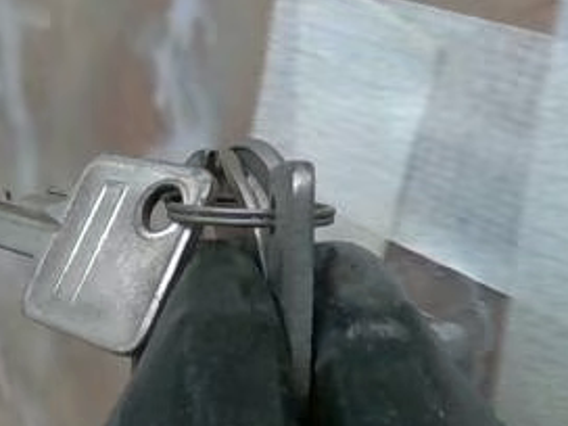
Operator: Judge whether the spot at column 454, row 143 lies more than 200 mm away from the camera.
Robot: No.
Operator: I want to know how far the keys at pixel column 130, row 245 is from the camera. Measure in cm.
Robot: Looks like 10.7 cm.
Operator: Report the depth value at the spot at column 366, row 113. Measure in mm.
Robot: 134 mm from the camera.
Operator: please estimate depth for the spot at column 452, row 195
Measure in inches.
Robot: Roughly 4.9 in from the viewpoint.
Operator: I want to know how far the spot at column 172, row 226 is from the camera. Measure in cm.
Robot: Close to 10.6 cm.
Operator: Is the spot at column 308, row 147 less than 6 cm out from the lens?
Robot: No.
